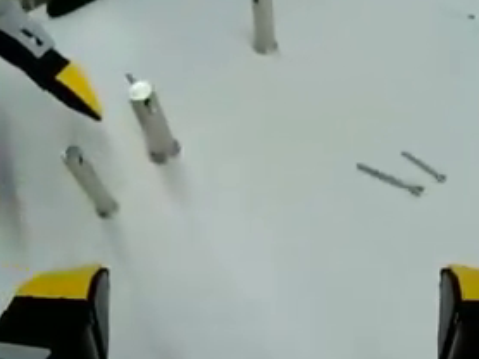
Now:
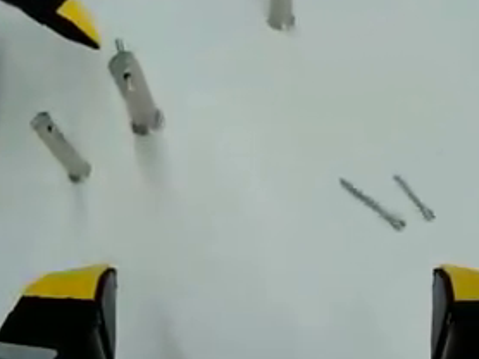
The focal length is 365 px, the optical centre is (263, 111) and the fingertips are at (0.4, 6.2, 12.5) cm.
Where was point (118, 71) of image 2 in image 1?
[137, 99]
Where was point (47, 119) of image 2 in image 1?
[77, 151]
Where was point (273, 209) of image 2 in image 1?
[302, 202]
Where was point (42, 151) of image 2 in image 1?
[70, 191]
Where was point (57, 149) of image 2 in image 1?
[87, 183]
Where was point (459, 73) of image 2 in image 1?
[434, 61]
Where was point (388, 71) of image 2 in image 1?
[372, 70]
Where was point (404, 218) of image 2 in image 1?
[420, 183]
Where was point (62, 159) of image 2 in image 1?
[91, 195]
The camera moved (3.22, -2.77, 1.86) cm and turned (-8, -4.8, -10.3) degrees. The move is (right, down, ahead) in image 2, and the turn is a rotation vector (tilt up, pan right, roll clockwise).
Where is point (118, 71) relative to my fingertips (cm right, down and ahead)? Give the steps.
In image 1: (137, 99)
Lens distortion: too large to triangulate
Depth by eye ~ 21.0 cm
Right of the camera ~ -8.9 cm
Down from the camera ~ -2.4 cm
Offset = (right, down, depth) - fingertips = (-8.9, -2.4, 21.0) - (0.4, 6.2, 12.5) = (-9.3, -8.6, 8.5) cm
Between the fingers? no
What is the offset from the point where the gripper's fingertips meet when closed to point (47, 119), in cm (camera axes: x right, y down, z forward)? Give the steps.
In image 1: (77, 151)
Lens distortion: too large to triangulate
Depth by eye ~ 18.9 cm
Right of the camera ~ -12.8 cm
Down from the camera ~ 0.5 cm
Offset = (right, down, depth) - fingertips = (-12.8, 0.5, 18.9) - (0.4, 6.2, 12.5) = (-13.2, -5.7, 6.4) cm
Between the fingers? no
